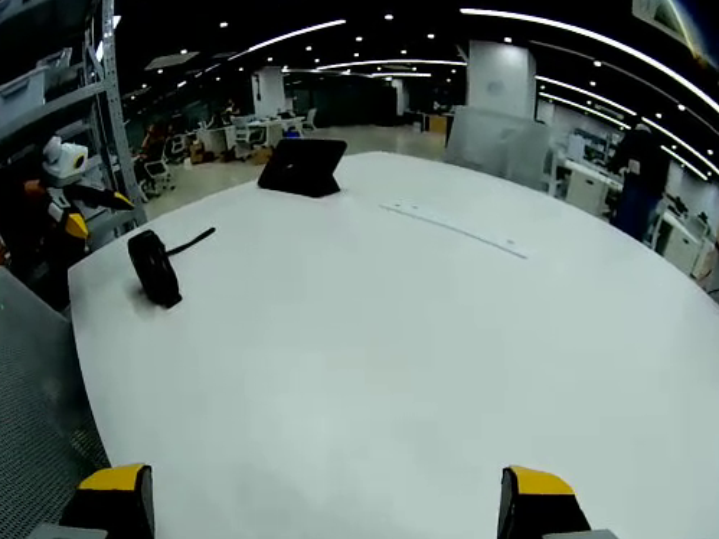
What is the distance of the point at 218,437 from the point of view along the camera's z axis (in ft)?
0.62

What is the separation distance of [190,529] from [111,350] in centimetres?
23.8

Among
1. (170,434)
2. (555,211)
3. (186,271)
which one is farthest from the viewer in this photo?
(555,211)

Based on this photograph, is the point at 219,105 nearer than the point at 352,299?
No

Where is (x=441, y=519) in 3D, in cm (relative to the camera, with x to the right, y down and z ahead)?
(6.0, 15.8, 14.4)

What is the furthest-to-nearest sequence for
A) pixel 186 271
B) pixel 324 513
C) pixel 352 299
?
pixel 186 271 → pixel 352 299 → pixel 324 513

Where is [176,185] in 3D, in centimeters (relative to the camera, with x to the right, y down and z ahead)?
(-235.0, -121.4, 341.8)

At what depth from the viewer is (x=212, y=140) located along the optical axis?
4333 millimetres

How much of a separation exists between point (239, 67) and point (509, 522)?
6839 millimetres

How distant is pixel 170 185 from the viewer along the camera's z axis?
136.72 inches

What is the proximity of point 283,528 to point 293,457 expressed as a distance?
54 millimetres

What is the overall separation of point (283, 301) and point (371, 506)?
9.06 inches

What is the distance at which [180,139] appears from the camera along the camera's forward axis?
4386 mm

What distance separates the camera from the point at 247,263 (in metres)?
0.40

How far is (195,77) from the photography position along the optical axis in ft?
15.01

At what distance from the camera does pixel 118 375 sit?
23.0 cm

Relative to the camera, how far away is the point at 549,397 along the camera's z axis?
0.22m

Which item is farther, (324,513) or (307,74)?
(307,74)

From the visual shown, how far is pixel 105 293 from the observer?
35.4 cm

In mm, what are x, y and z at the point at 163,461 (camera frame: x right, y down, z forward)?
(-150, 143, 164)

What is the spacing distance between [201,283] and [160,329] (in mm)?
88

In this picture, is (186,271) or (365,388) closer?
(365,388)

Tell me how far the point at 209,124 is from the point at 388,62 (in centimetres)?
383.9
